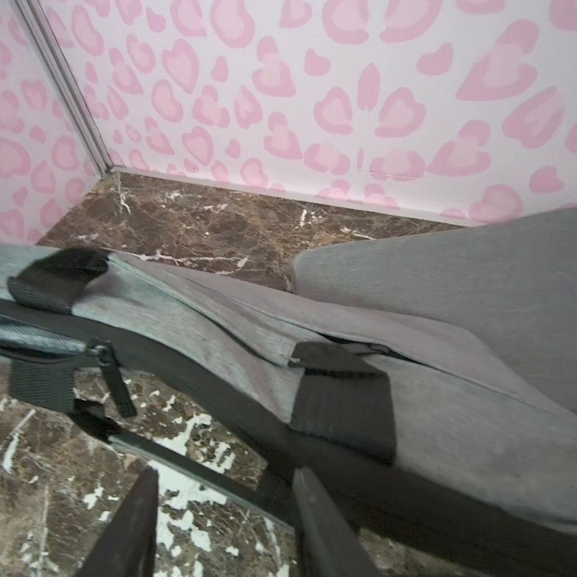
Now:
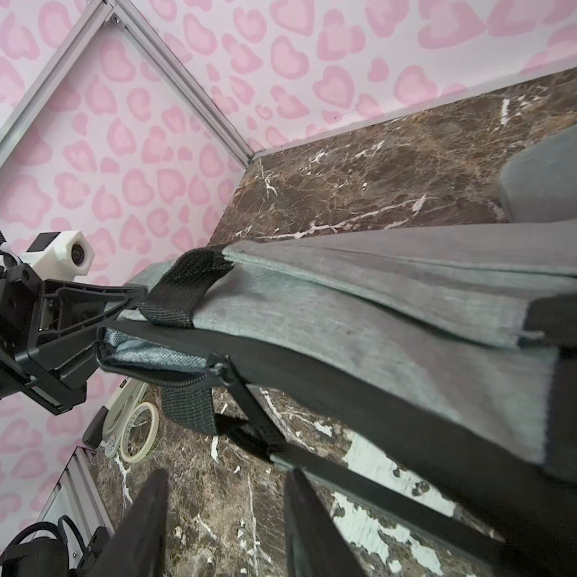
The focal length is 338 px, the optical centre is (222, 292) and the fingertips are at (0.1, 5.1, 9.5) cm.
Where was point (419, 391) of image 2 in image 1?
[239, 381]
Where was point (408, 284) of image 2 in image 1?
[238, 318]
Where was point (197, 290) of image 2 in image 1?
[74, 283]
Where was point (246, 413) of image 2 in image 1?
[106, 393]
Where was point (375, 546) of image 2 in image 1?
[163, 536]
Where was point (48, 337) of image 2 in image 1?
out of view
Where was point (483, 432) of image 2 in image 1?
[267, 407]
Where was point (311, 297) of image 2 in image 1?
[179, 311]
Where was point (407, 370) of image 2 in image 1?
[235, 369]
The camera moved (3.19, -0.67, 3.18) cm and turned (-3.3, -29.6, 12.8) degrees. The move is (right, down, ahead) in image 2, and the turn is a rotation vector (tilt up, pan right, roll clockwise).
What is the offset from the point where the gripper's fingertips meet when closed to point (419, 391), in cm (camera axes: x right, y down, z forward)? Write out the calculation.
Match in image 1: (239, 381)
Lens distortion: small
Without the rotation = (239, 381) rotated by (3.3, 29.6, -12.8) degrees = (457, 346)
Disparity in y = 346 - 391 = -45 px
Pixels from centre = 346 - 292 = 54 px
Depth = (focal length * move down - pixels from centre * move ahead) / disparity = (338 * (-0.67) - 54 * 3.18) / (-45) = (-226.46 - 171.72) / (-45) = -398.18 / (-45) = 8.8 cm
Right of the camera ~ 5.1 cm
Down from the camera ~ 2.4 cm
Offset = (right, down, depth) - fingertips = (5.1, 2.4, 8.8) - (0.1, 5.1, 9.5) = (5.0, -2.7, -0.7) cm
Between the fingers? no
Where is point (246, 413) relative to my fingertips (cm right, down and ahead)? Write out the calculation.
Match in image 1: (106, 393)
Lens distortion: small
Without the rotation = (106, 393) rotated by (3.3, 29.6, -12.8) degrees = (307, 373)
Disparity in x = 307 - 246 = 61 px
Pixels from centre = 307 - 222 = 85 px
Depth = (focal length * move right - pixels from centre * move ahead) / disparity = (338 * 3.19 - 85 * 3.18) / 61 = (1078.22 - 270.3) / 61 = 807.92 / 61 = 13.2 cm
Right of the camera ~ 0.9 cm
Down from the camera ~ 4.4 cm
Offset = (right, down, depth) - fingertips = (0.9, 4.4, 13.2) - (0.1, 5.1, 9.5) = (0.8, -0.7, 3.7) cm
Between the fingers? no
